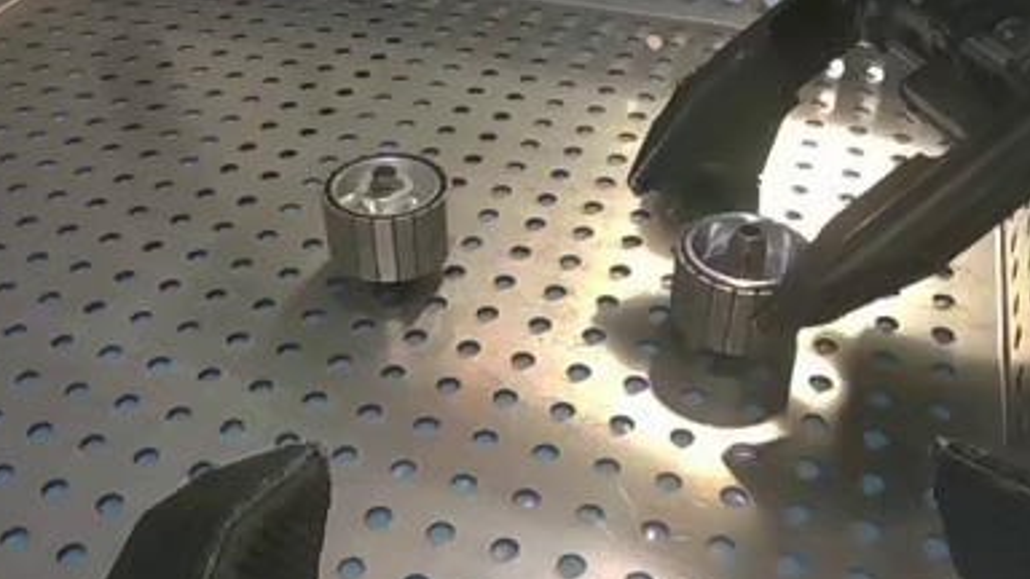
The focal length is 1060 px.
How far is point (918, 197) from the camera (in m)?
0.229
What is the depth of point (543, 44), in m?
0.404
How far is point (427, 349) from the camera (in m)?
0.273
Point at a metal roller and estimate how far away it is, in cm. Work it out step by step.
Pixel: (387, 199)
Opposite edges: (384, 154), (384, 282)
Size in pixels = 282 - 154 = 128 px
Real size ≈ 3.5 cm
Distance = focal length * real size / size in pixels = 1060 * 3.5 / 128 = 29.0 cm
